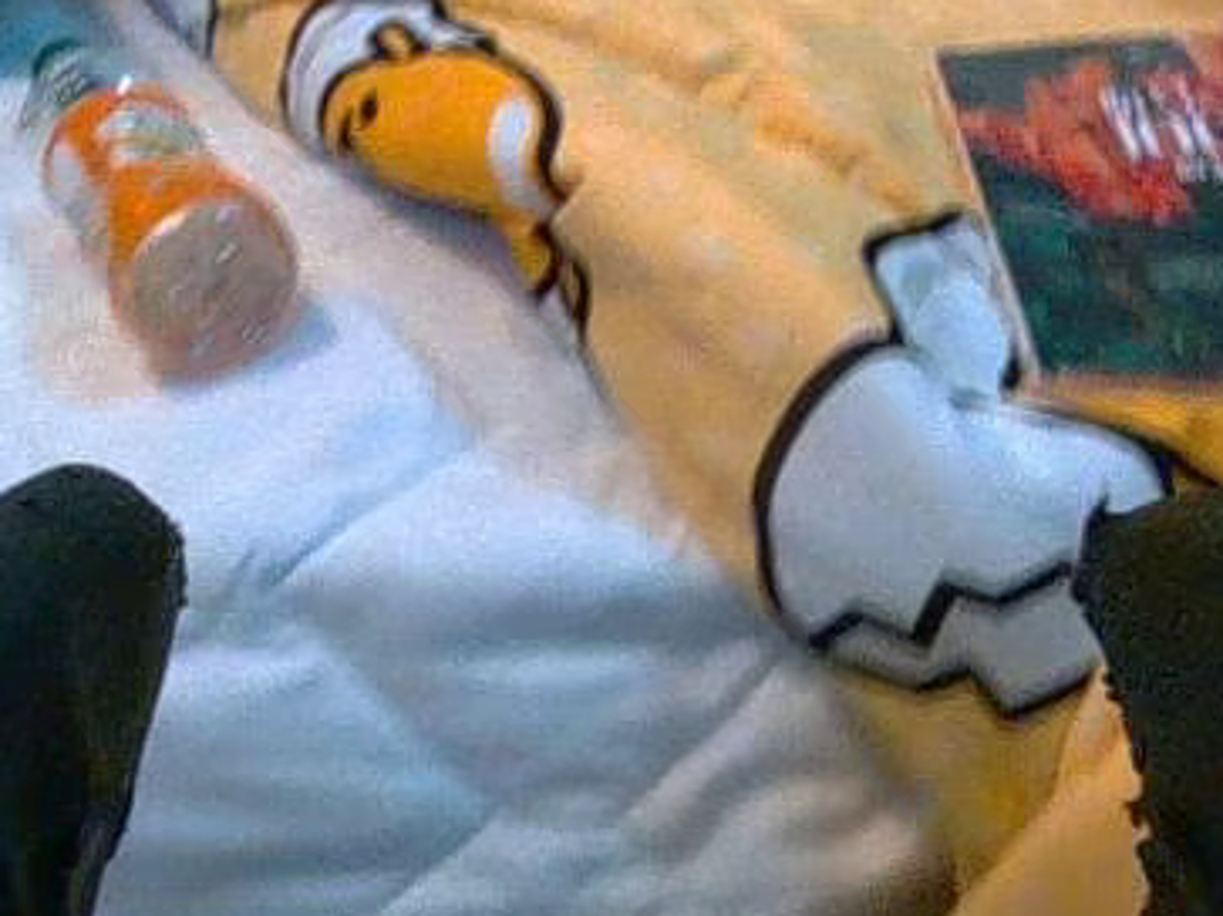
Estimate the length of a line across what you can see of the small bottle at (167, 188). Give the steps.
True span ≈ 4.4 cm
Edges: (90, 247), (211, 156)
Span in the image = √((211 − 90)² + (247 − 156)²) = 151 px
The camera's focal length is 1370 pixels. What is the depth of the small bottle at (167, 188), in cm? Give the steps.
Depth = focal length × true span / span in the image = 1370 × 4.4 / 151 = 39.9 cm
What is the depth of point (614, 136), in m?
0.38
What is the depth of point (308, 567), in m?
0.36
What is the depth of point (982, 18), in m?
0.51
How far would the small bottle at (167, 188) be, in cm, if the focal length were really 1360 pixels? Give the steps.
Depth = focal length × true span / span in the image = 1360 × 4.4 / 151 = 39.6 cm
